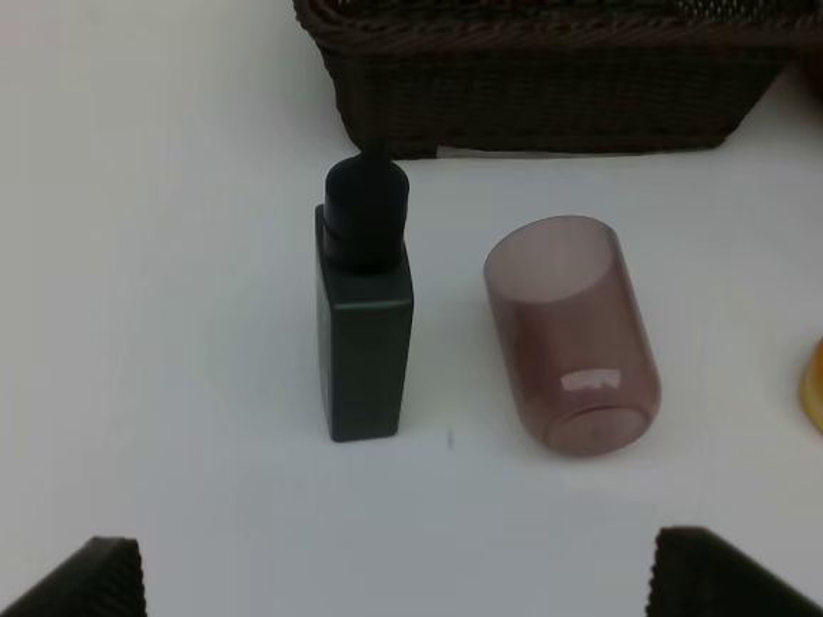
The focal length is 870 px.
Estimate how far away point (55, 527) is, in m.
0.39
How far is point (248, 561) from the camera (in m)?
0.38
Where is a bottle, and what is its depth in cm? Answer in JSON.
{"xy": [359, 221], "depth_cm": 30.8}
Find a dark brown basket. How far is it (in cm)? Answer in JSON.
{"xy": [474, 75], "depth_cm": 47.3}
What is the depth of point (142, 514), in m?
0.39
